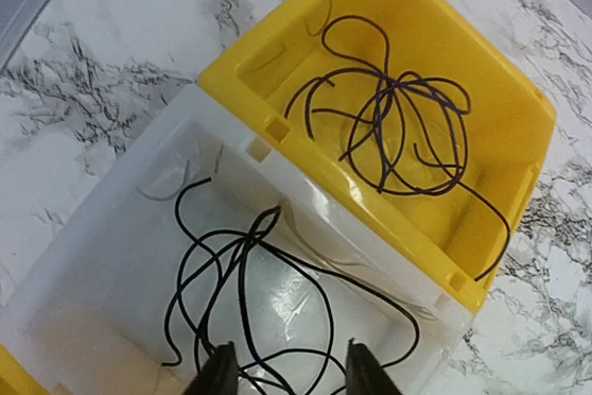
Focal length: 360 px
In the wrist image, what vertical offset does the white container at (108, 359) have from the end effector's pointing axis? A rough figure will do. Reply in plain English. A correction of 7 centimetres down.
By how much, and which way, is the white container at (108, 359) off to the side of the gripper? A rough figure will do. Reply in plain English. 10 centimetres to the left.
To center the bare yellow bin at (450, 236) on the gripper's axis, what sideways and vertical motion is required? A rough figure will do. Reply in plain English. It's 10 centimetres to the right and 4 centimetres down.
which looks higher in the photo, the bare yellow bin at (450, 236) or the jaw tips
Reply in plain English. In the photo, the bare yellow bin at (450, 236) appears higher than the jaw tips.
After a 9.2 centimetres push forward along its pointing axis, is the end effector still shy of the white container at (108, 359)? nope
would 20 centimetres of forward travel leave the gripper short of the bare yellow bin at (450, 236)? nope
